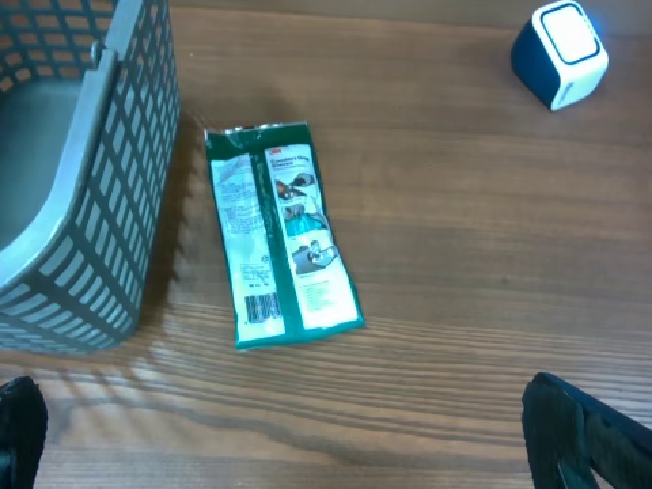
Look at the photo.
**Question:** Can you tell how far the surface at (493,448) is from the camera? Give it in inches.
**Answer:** 17.4

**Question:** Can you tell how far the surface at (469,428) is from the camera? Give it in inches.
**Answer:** 17.7

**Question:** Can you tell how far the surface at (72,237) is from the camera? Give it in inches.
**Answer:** 9.9

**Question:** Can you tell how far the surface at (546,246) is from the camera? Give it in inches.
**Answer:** 21.8

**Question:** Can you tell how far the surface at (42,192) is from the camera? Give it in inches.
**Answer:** 20.0

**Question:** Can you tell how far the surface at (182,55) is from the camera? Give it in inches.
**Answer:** 25.4

